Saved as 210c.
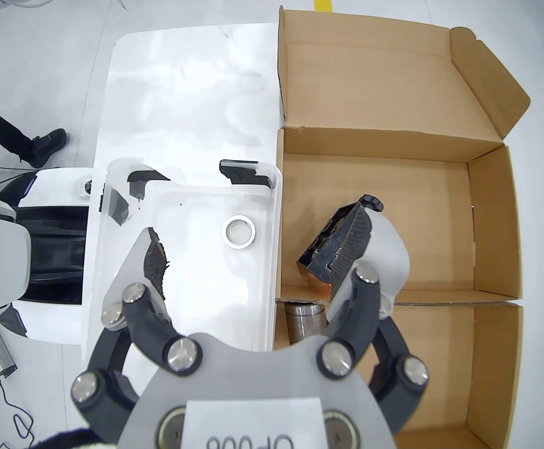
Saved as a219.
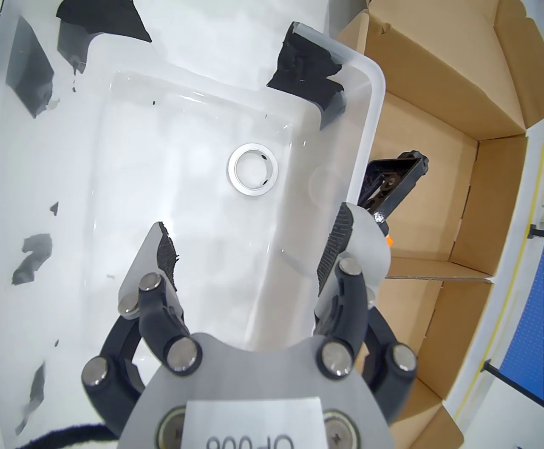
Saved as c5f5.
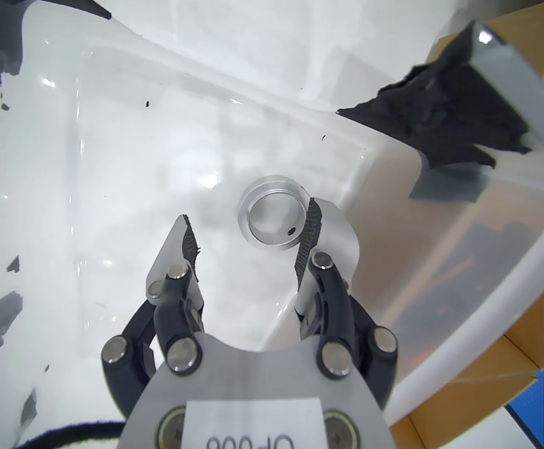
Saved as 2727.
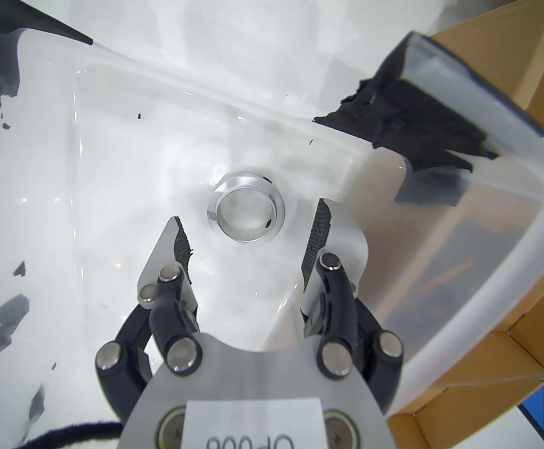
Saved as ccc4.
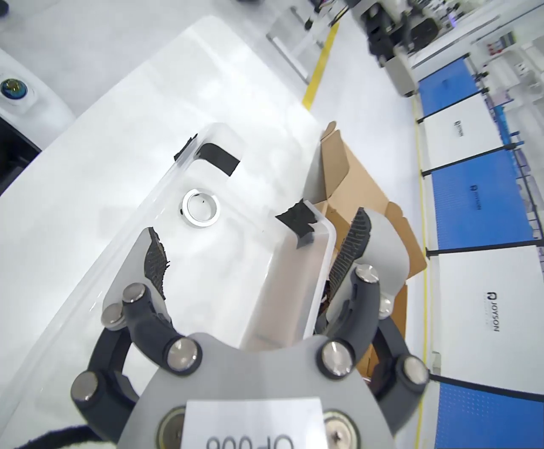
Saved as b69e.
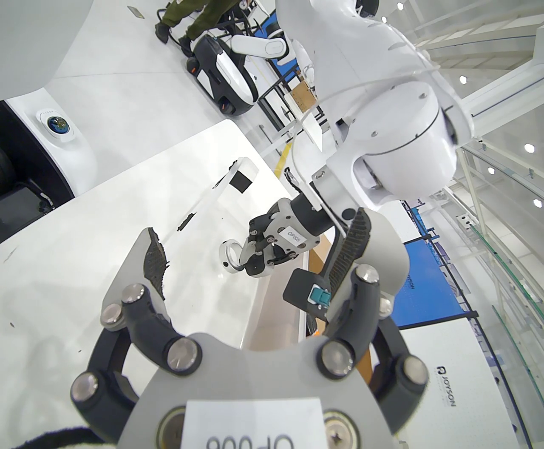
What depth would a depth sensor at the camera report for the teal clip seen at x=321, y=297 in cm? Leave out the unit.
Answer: 17.3
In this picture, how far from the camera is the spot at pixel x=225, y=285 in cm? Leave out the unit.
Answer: 31.0
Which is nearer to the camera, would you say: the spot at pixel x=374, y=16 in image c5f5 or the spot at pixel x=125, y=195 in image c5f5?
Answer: spot at pixel x=374, y=16 in image c5f5
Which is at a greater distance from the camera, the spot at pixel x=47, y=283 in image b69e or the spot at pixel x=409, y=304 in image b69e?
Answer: spot at pixel x=409, y=304 in image b69e
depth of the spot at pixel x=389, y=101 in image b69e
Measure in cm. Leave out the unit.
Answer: 17.9
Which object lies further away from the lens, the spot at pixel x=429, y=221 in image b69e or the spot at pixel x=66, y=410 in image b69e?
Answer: spot at pixel x=429, y=221 in image b69e
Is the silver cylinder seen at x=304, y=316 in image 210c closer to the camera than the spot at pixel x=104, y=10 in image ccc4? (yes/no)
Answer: Yes
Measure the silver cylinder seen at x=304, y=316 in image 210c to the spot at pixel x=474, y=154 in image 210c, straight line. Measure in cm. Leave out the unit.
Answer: 34.6
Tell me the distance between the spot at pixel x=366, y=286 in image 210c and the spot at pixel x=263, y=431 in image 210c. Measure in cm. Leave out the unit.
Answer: 5.5
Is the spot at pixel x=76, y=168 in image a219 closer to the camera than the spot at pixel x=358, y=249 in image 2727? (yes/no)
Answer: No
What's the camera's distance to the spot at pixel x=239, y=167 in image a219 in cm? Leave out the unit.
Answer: 20.1
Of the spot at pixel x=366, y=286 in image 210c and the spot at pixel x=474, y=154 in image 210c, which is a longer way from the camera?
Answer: spot at pixel x=474, y=154 in image 210c
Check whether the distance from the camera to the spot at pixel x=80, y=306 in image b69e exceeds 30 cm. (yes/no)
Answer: No
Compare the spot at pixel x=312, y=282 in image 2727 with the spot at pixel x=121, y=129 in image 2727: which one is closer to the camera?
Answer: spot at pixel x=312, y=282 in image 2727
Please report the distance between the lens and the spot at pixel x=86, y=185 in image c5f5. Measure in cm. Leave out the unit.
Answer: 12.4
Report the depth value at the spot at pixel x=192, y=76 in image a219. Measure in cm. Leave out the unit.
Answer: 17.7
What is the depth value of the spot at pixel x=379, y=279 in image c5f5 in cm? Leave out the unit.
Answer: 9.9
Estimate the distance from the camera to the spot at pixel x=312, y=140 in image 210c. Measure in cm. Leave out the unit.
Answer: 28.1
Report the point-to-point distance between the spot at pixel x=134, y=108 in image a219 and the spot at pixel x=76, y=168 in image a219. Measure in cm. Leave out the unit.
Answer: 6.8
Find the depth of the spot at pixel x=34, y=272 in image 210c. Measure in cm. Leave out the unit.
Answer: 63.0
